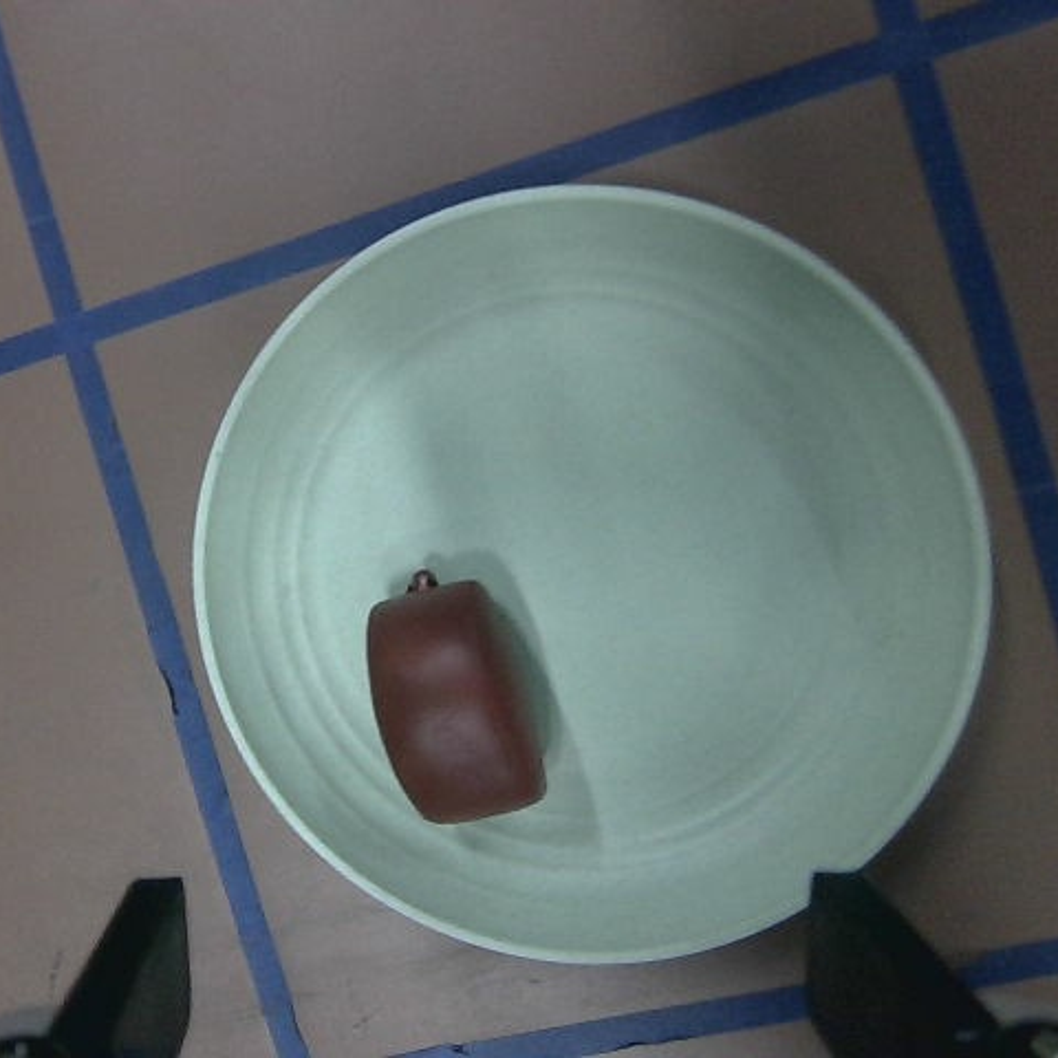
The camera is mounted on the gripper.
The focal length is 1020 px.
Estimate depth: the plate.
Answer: 11.0 inches
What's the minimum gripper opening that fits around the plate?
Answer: 7.9 inches
